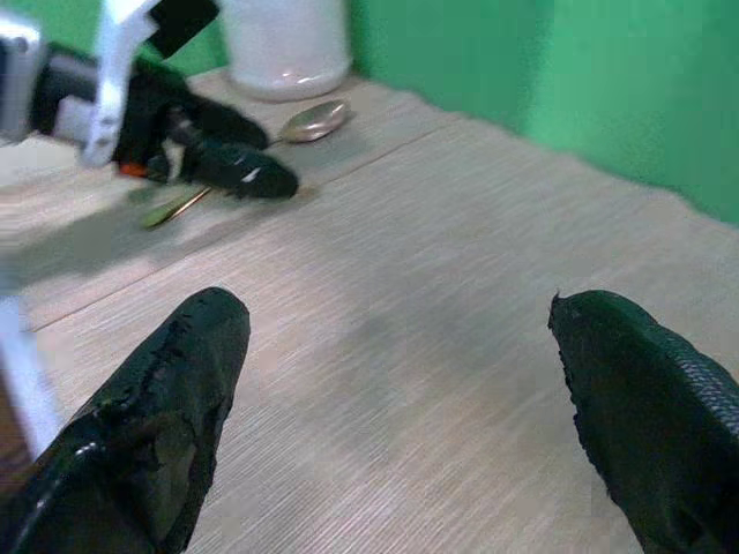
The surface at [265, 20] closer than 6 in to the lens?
no
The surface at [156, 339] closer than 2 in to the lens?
no
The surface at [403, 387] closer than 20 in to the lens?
yes
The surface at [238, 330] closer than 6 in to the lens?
yes
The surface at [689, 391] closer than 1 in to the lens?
no
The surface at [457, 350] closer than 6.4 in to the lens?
no
